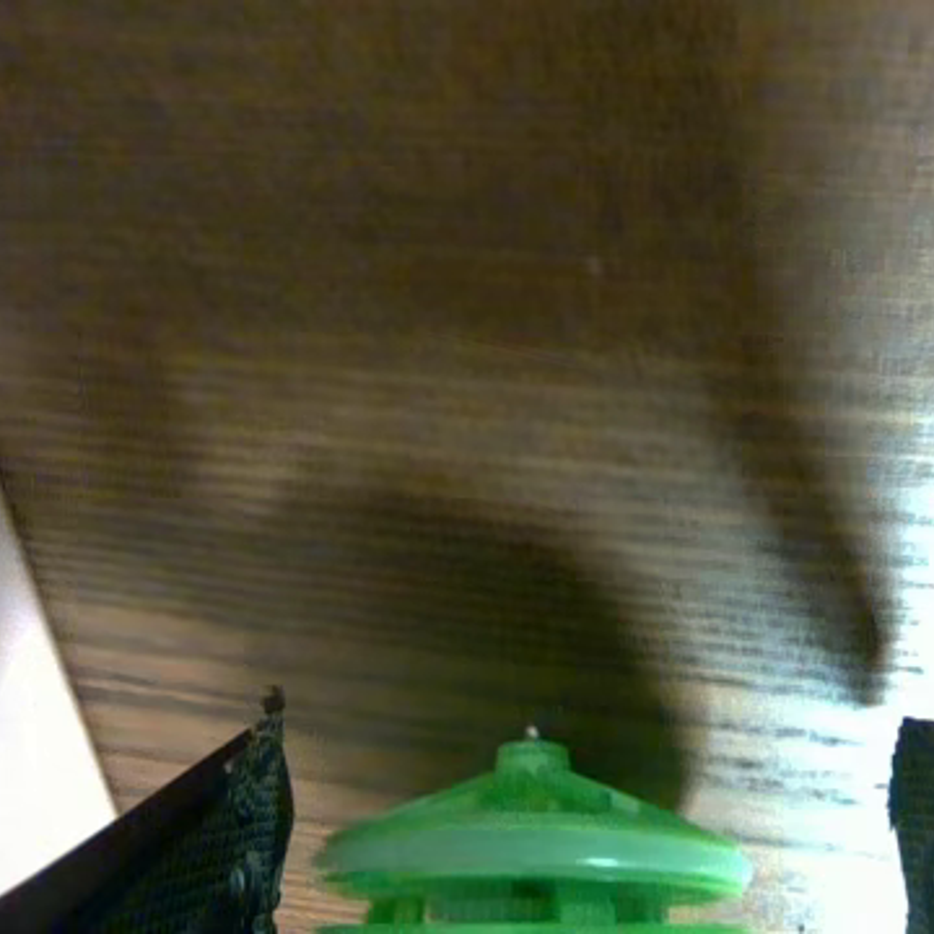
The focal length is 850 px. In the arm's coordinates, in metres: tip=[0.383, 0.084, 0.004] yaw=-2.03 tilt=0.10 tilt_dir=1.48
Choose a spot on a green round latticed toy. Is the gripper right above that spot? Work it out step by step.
Green round latticed toy: pixel (527, 854)
Going straight down, the gripper lands at: (566, 773)
Error right in the image ≈ -0.002 m
Error up in the image ≈ 0.004 m
Image right, in the arm's axes = (cos(yaw), sin(yaw)) = (cos(-2.03), sin(-2.03)) = (-0.443, -0.896)
Image up, in the arm's axes = (-sin(yaw), cos(yaw)) = (0.896, -0.443)
Move = error right × image right + error up × image up = -0.002 × (-0.443, -0.896) + 0.004 × (0.896, -0.443) = (0.004, 0.000) m
Target = tip + move = (0.383, 0.084) + (0.004, 0.000) = (0.387, 0.084) m
Length of the move = √(0.004² + 0.000²) = 0.004 m
Lined up (within 0.02 m)? 0.004 < 0.02, so yes
